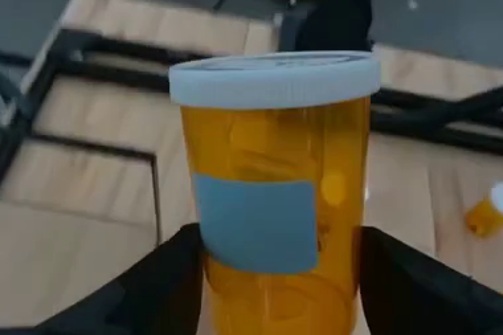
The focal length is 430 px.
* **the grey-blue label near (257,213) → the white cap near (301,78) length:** 3 cm
